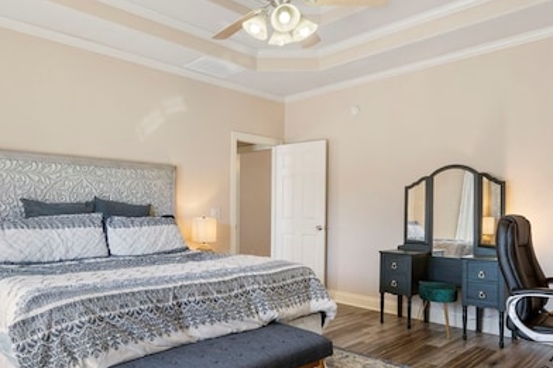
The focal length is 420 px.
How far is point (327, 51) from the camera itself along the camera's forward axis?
4809 millimetres

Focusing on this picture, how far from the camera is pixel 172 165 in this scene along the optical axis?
4.60 meters

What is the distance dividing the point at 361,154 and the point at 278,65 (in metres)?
1.43

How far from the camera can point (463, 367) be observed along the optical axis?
314 centimetres

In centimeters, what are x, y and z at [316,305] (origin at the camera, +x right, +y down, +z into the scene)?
(28, 86, 295)

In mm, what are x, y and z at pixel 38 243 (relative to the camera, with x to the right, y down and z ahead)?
(-1745, 435, 2933)

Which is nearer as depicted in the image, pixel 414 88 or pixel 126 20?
pixel 126 20

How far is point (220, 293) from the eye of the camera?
7.84ft

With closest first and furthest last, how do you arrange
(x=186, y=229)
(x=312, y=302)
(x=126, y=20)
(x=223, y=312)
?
(x=223, y=312) < (x=312, y=302) < (x=126, y=20) < (x=186, y=229)

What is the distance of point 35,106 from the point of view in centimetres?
363

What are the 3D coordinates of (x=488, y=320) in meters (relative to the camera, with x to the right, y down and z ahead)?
(2.02, 1.32, 4.12)

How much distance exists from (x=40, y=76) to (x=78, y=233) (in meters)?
1.54

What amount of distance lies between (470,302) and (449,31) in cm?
244

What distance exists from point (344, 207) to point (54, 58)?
354 cm

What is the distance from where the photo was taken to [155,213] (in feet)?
14.3

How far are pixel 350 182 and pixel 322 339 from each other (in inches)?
122

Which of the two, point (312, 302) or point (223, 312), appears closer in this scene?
point (223, 312)

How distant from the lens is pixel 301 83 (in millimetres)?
5380

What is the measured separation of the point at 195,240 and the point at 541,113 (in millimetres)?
3492

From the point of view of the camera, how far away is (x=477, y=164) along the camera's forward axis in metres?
4.30

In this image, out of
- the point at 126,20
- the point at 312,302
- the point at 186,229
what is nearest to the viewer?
the point at 312,302

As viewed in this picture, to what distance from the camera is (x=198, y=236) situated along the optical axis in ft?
14.6

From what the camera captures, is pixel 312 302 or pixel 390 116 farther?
pixel 390 116
